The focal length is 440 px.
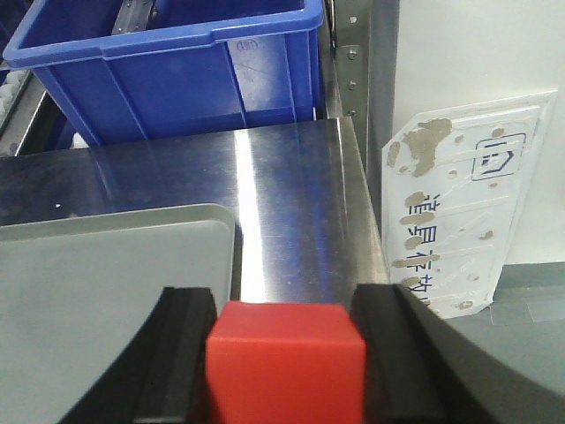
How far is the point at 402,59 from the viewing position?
2.362 feet

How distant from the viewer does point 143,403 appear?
74mm

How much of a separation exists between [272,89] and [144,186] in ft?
0.624

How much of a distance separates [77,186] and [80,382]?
0.823 feet

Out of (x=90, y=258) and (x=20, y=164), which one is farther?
(x=20, y=164)

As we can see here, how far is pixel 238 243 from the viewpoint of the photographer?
423 millimetres

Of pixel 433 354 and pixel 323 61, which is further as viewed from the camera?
pixel 323 61

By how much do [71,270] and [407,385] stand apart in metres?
0.416

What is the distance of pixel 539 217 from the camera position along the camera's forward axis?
3.298ft

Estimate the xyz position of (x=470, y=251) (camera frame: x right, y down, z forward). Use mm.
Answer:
(439, 129, 1032)

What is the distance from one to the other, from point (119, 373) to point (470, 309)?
1258mm

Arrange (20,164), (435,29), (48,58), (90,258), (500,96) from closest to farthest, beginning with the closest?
1. (90,258)
2. (48,58)
3. (20,164)
4. (435,29)
5. (500,96)

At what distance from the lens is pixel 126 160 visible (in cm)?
54.8

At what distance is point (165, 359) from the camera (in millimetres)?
84

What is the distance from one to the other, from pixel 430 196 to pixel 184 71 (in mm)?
596

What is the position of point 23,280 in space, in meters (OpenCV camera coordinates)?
(-0.250, 0.082, 0.430)

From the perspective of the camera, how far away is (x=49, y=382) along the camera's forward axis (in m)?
0.349

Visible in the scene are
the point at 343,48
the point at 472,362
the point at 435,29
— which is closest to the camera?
the point at 472,362

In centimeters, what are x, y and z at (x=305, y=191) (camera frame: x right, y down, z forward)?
(2.5, -0.5, 46.4)

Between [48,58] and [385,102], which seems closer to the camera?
[48,58]

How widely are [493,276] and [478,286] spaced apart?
0.142ft

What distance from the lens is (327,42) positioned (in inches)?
25.60

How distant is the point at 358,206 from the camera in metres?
0.439
